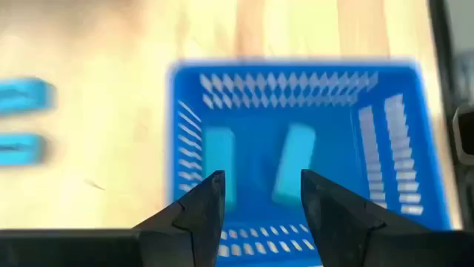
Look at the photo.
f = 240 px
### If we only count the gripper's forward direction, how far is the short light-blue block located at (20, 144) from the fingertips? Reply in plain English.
About 5.5 centimetres.

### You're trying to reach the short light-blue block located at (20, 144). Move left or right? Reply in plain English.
Confirmed: left.

